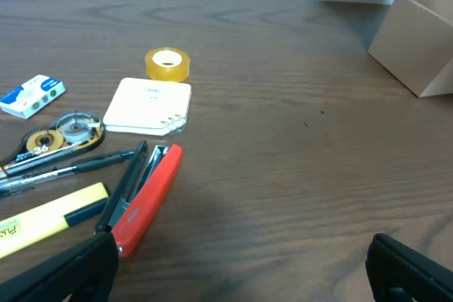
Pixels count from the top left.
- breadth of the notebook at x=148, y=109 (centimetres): 8.1
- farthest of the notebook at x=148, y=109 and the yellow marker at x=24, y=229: notebook
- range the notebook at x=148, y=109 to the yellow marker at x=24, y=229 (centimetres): 15.0
